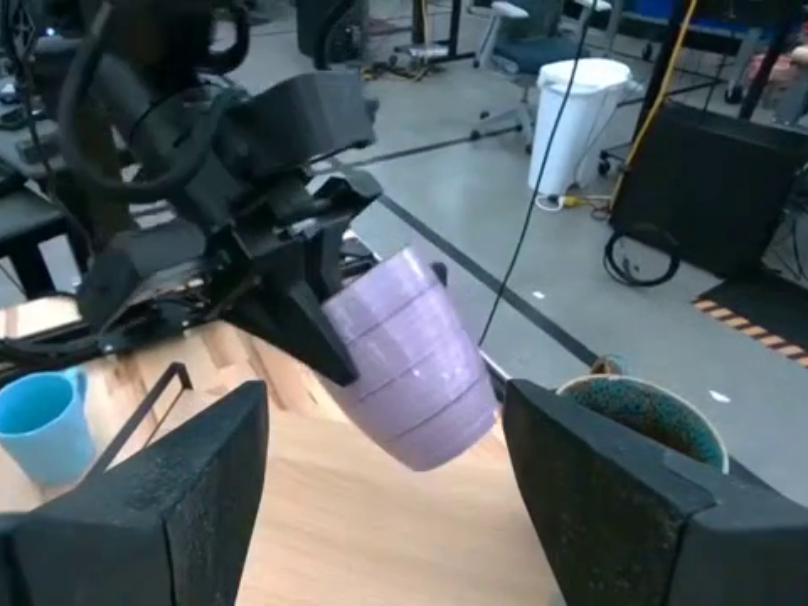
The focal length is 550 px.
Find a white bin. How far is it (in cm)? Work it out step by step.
Location: (601, 78)
Endpoints: (575, 180), (585, 59)
Size in pixels = √((585 - 575)² + (180 - 59)²) = 121 px
Physical size ≈ 60.6 cm
Distance = focal length · physical size / size in pixels = 550 · 60.6 / 121 = 275.5 cm
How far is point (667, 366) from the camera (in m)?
1.939
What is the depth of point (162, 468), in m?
0.068
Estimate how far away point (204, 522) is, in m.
0.070
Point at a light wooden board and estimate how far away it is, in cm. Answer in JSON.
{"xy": [376, 532], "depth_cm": 40.0}
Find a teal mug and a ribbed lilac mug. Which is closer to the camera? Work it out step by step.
Teal mug: pixel (21, 403), depth ≈ 58.8 cm
Ribbed lilac mug: pixel (418, 403), depth ≈ 27.3 cm
Compare the depths: 27.3 < 58.8
Closer: ribbed lilac mug
